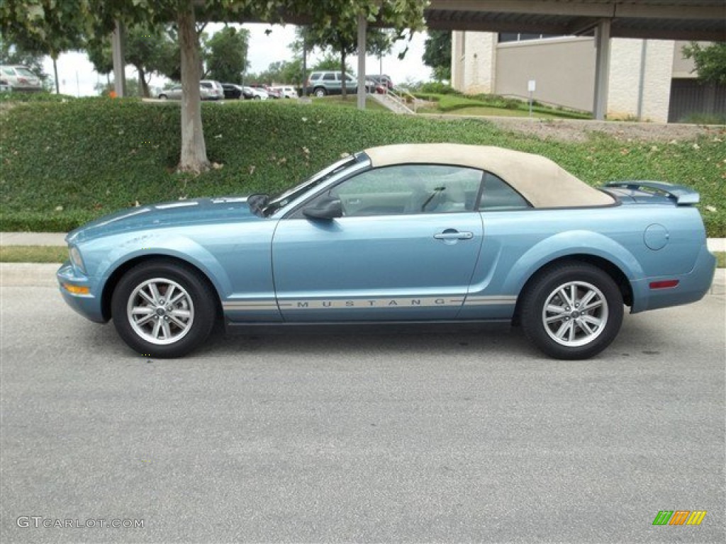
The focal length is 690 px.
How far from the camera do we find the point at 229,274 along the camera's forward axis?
16.3 ft

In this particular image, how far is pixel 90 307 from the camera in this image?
16.7ft

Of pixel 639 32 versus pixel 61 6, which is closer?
pixel 61 6

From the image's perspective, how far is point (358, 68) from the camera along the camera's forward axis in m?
17.1

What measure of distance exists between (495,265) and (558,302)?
0.57m

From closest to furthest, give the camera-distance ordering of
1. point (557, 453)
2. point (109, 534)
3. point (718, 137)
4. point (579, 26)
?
point (109, 534) → point (557, 453) → point (718, 137) → point (579, 26)

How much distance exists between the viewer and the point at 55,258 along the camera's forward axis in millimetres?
7789

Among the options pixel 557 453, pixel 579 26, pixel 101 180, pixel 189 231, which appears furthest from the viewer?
pixel 579 26

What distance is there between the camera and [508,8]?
18.2 metres

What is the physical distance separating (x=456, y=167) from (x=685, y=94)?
31.9 metres

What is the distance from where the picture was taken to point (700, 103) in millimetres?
32625

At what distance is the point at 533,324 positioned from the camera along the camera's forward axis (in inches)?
200

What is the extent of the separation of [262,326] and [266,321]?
0.05m

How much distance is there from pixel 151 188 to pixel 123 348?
5966 mm

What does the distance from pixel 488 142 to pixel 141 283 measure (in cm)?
909

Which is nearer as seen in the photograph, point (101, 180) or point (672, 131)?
point (101, 180)

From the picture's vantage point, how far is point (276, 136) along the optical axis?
1242cm

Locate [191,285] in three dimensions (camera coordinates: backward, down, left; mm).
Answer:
(-4980, 95, 1244)

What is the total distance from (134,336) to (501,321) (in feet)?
9.01

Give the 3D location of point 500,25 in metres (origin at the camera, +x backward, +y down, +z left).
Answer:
(-21.34, -7.70, -4.27)

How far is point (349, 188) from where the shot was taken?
16.9ft

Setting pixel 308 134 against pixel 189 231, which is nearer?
pixel 189 231

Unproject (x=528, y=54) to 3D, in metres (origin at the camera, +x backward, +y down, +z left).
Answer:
(-35.75, -11.34, -8.64)
